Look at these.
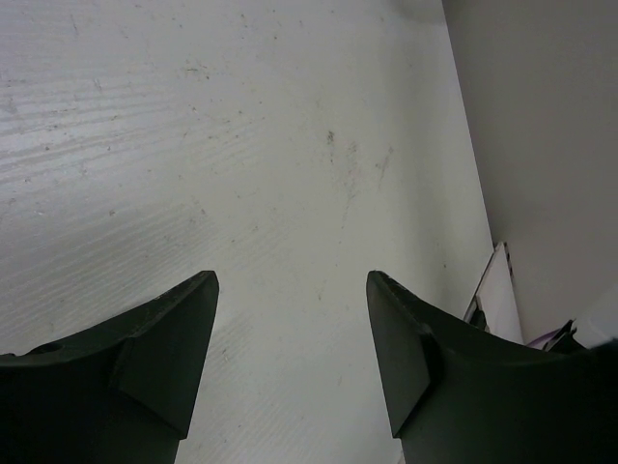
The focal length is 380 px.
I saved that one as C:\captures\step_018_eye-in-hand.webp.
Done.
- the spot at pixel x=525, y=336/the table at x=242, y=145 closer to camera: the table at x=242, y=145
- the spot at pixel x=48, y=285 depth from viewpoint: 13 centimeters
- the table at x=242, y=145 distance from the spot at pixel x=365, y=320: 17 centimeters
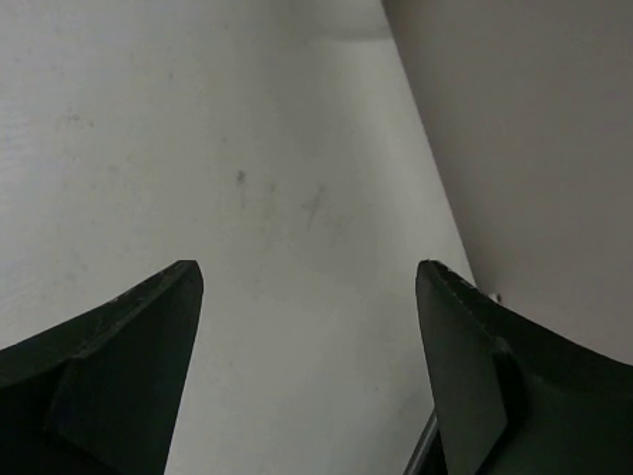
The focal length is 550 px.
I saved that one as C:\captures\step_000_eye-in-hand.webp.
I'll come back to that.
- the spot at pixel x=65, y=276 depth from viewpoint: 24 centimeters
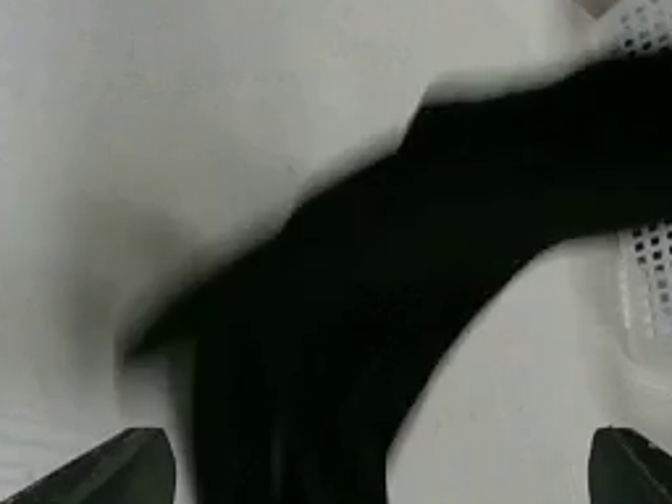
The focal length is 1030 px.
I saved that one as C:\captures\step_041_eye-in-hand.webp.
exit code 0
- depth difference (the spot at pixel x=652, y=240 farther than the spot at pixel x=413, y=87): 15 centimeters
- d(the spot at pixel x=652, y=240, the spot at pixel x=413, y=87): 25 centimeters
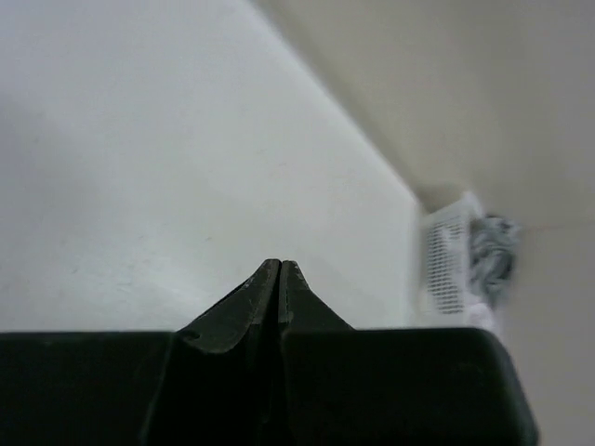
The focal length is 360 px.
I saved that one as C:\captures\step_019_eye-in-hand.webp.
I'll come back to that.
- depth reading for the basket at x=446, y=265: 79 centimeters
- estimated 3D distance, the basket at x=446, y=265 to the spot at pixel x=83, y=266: 71 centimeters
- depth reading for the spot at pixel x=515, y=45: 52 centimeters
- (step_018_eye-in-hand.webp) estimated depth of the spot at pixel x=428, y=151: 43 centimeters
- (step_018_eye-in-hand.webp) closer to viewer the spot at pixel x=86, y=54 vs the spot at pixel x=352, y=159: the spot at pixel x=86, y=54
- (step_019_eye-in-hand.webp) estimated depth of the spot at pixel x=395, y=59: 59 centimeters
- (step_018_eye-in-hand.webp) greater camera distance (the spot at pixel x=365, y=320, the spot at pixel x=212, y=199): the spot at pixel x=365, y=320
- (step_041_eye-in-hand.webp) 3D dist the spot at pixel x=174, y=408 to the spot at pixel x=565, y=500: 30 centimeters
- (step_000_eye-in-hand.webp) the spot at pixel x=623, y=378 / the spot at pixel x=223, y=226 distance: 28 centimeters
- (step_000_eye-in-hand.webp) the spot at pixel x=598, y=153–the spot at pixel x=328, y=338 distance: 44 centimeters
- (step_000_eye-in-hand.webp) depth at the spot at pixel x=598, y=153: 64 centimeters
